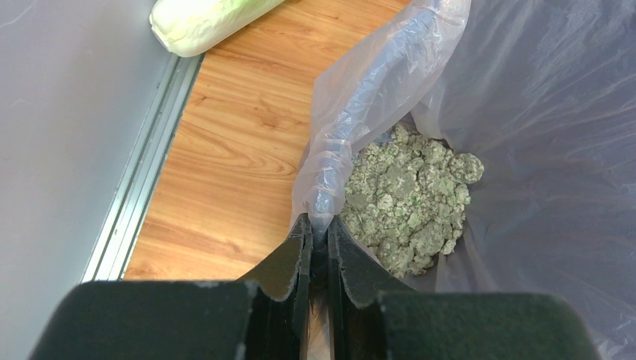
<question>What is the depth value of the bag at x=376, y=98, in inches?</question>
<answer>approx. 5.5 inches</answer>
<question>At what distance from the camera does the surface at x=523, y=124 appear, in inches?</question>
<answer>approx. 11.6 inches</answer>
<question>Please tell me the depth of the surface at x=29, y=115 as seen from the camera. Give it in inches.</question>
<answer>approx. 10.1 inches</answer>
